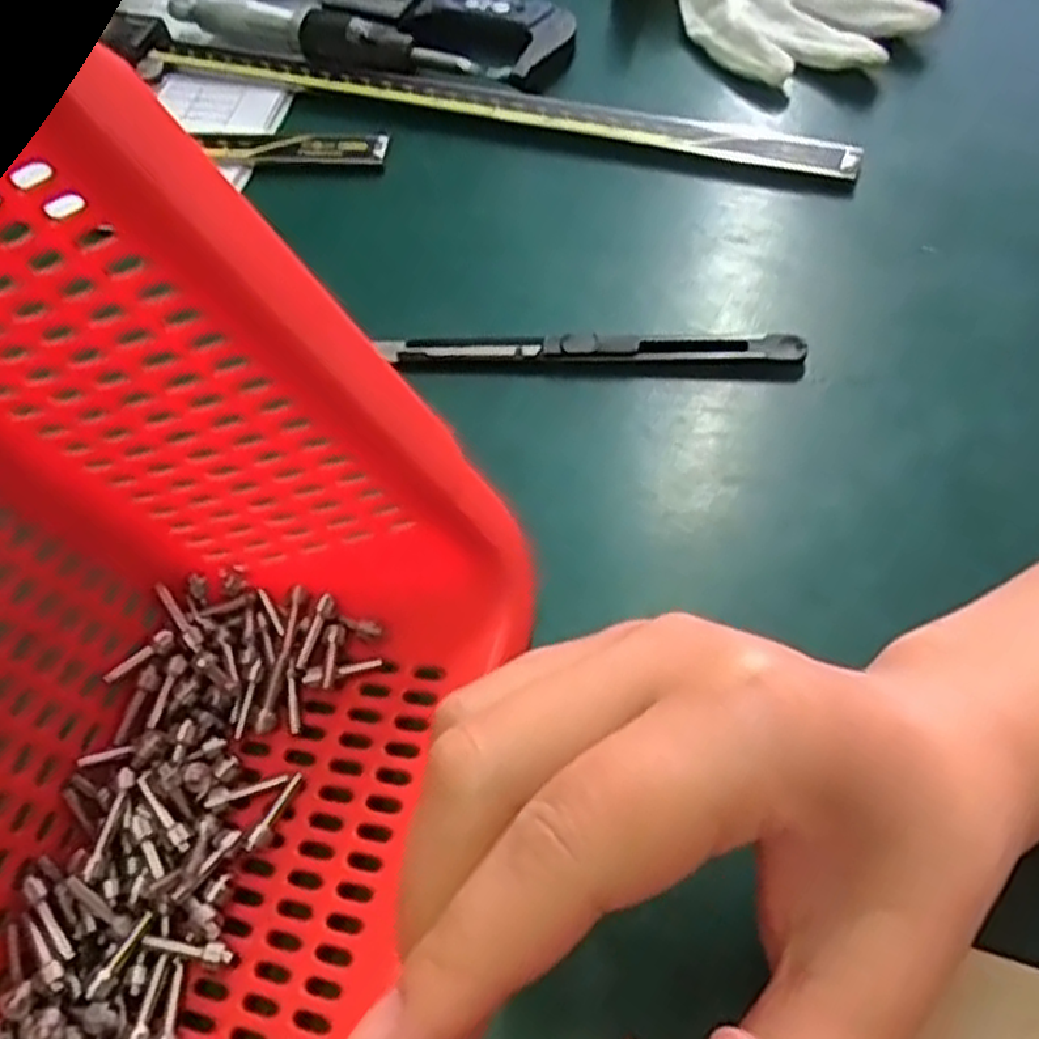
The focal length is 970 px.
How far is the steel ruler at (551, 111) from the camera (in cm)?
40.3
